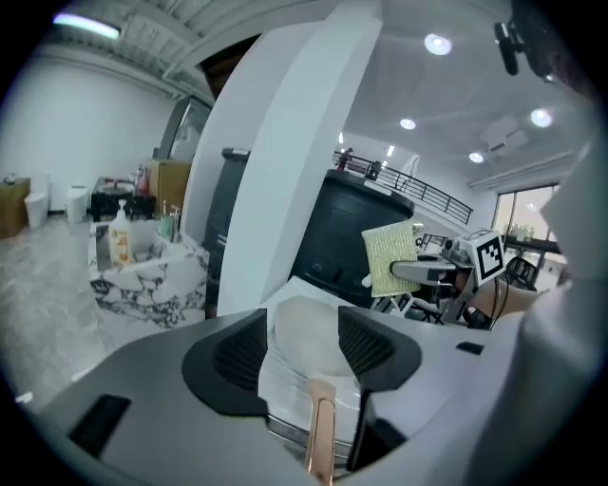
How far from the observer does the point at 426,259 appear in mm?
217

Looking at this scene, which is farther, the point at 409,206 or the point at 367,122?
the point at 367,122

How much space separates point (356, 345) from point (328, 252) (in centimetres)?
65.2

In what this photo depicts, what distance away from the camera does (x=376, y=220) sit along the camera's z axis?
642 millimetres

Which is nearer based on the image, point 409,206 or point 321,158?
point 321,158

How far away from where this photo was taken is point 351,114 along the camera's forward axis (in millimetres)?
4358

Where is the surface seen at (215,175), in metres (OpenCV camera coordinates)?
(-0.728, -0.536, 1.024)

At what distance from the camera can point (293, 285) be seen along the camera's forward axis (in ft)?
1.93

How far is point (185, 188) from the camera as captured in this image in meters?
0.99

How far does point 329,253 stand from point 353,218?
21.1 centimetres

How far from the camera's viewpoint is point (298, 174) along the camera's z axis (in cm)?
38.8

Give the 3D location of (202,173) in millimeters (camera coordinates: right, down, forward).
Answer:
(-790, -525, 940)

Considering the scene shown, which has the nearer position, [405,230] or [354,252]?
[405,230]

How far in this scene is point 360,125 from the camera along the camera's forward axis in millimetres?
4686

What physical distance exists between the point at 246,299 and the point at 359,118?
22.137ft

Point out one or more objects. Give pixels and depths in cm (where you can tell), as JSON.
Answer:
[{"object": "handle", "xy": [321, 432]}, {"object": "scrubber", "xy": [389, 258], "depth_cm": 22.0}, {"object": "pan", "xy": [310, 331]}]

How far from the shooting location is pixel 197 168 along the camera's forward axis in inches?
35.02

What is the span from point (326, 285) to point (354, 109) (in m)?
6.41
